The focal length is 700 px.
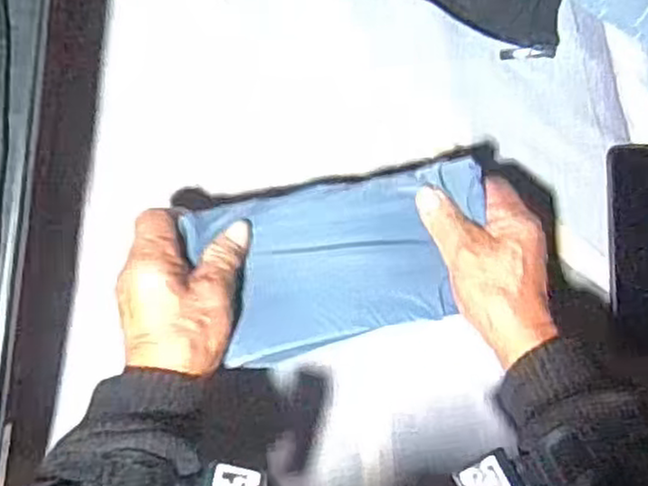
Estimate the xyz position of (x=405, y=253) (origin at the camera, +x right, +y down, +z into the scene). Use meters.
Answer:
(0.057, 0.008, 0.491)

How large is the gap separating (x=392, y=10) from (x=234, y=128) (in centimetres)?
15.9

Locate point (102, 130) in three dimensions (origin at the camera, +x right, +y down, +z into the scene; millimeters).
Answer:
(-166, -84, 541)

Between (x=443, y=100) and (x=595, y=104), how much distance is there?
124mm

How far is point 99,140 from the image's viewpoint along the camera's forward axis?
0.540m

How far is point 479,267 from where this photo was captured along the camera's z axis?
463 mm

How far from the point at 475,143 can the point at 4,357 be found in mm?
369

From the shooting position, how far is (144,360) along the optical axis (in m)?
0.437

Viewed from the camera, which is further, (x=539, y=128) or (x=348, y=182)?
(x=539, y=128)

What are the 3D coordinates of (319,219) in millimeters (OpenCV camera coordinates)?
(-3, -17, 501)

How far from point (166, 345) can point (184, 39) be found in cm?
25.3

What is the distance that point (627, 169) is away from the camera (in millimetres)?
567

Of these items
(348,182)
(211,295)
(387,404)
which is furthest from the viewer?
(387,404)

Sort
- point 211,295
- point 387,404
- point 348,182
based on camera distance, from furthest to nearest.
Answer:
point 387,404, point 348,182, point 211,295

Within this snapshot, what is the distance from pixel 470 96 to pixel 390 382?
0.241 m

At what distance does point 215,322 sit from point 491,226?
194 mm

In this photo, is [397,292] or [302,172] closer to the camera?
[397,292]

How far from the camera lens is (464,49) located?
56.6 centimetres

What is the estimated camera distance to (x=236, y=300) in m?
0.482

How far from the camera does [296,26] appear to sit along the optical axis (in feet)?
1.882

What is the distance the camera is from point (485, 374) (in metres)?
0.549

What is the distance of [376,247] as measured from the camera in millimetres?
494

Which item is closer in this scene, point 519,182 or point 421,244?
point 421,244
